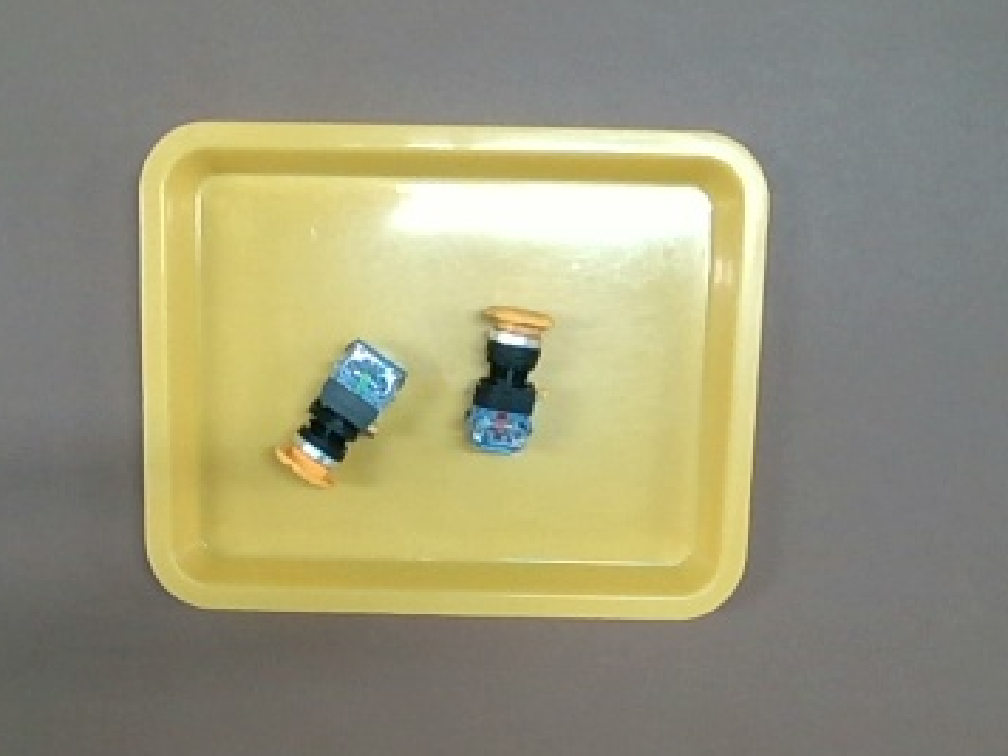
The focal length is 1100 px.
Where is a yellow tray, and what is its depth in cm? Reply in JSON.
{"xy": [298, 239], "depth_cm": 60.8}
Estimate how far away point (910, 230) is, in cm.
59.7
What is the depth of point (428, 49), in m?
0.588
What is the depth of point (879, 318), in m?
0.605
